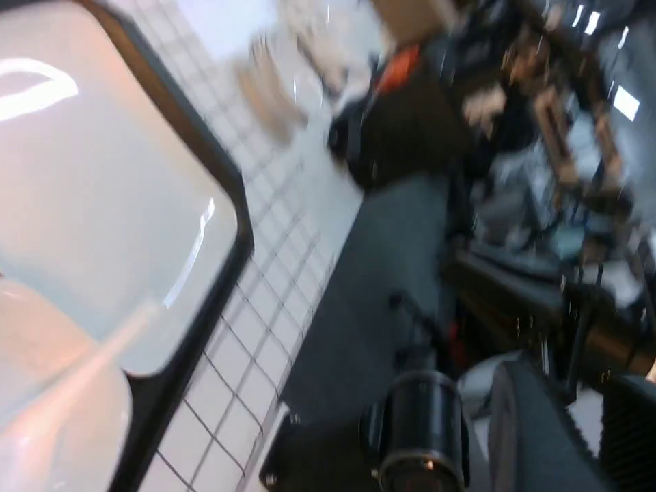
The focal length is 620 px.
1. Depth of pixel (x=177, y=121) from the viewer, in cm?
57.8 cm.
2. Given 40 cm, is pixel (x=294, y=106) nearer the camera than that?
No.
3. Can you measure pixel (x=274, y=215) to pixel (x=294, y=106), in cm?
15.4 cm.
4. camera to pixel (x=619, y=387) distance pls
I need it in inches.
4.3 in.
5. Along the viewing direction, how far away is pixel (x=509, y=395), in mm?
104 mm.
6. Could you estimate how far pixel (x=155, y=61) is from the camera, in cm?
57.4 cm.
